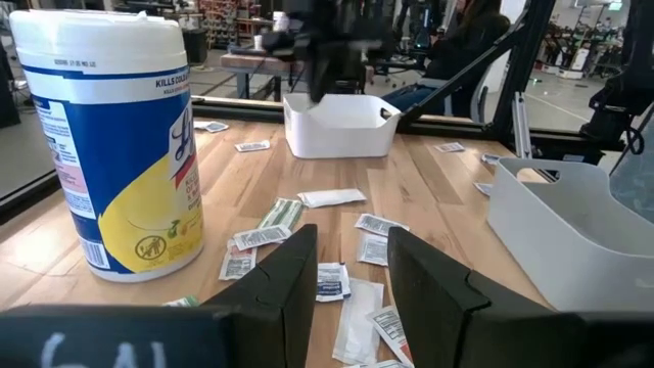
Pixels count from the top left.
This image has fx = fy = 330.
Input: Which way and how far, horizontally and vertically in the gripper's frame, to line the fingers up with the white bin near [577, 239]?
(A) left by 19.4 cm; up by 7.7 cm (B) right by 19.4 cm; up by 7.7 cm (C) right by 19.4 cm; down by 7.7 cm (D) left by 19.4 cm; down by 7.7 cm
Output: (C) right by 19.4 cm; down by 7.7 cm
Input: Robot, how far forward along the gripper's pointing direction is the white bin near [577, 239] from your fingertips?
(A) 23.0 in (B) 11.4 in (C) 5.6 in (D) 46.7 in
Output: (C) 5.6 in
